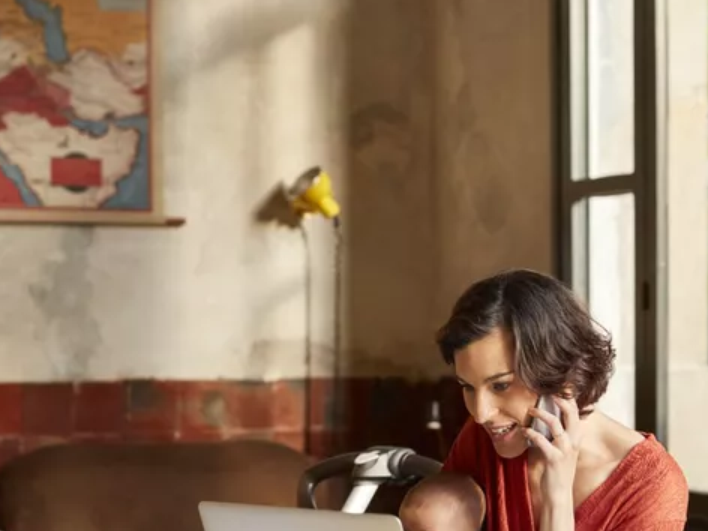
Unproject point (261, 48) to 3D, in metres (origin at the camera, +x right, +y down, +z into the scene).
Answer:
(-0.35, -0.83, 6.22)

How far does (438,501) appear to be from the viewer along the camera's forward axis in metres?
3.01

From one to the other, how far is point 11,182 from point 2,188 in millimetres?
39

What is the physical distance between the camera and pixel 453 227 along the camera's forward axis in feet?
20.6

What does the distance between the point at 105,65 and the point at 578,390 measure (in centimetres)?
339

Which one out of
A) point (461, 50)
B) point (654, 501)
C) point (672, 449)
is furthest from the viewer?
point (461, 50)

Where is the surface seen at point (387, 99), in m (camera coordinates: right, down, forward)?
(0.13, -0.65, 6.38)

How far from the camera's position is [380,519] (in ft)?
6.75

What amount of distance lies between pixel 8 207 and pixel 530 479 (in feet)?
10.5

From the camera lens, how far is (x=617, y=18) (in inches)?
220

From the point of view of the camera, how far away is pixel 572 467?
283 centimetres

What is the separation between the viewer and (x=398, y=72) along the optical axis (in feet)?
21.0

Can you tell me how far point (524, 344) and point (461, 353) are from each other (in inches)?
4.8

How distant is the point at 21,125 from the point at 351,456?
97.4 inches

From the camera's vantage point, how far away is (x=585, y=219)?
18.8 feet

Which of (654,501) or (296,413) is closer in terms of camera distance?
(654,501)

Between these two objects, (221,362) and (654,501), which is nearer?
(654,501)

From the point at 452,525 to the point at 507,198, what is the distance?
3.12m

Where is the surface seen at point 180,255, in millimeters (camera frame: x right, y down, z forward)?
(-648, -36, 6055)

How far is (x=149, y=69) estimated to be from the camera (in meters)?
6.01

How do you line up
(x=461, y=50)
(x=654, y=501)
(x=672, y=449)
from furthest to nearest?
(x=461, y=50) → (x=672, y=449) → (x=654, y=501)

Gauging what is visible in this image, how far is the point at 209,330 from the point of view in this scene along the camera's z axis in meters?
6.09
